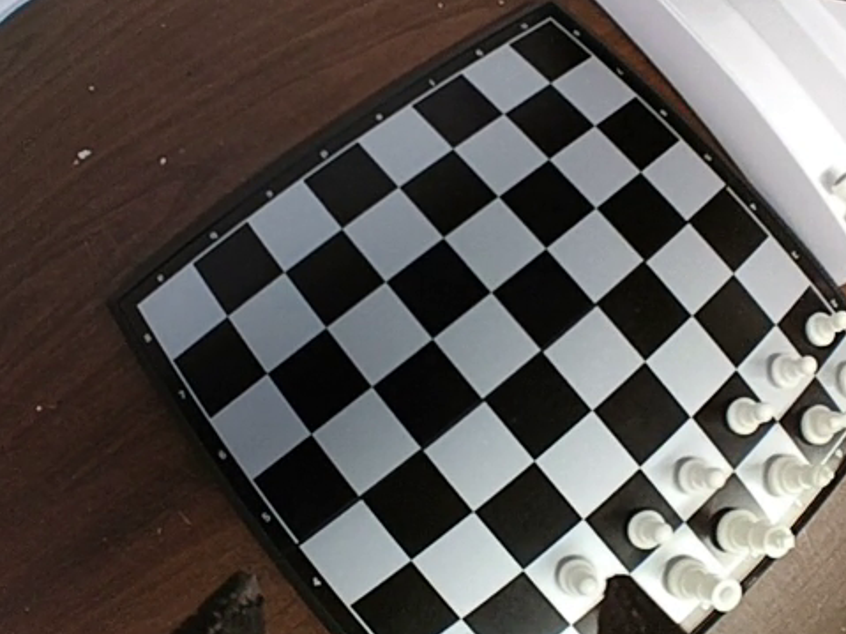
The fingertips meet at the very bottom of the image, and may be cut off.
Q1. If the gripper moves 0.05 m in the direction it points, is it still short of the small white nub @ (746, 415), or not? Answer yes or no.
A1. yes

Q2. Question for the scene: gripper goes 0.05 m ahead in its facing direction — is the white pawn @ (689, 581) still beyond it? Answer yes or no.
A2. yes

Q3. is it lined up with the board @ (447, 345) within 0.02 m or not
Answer yes or no.
A3. no

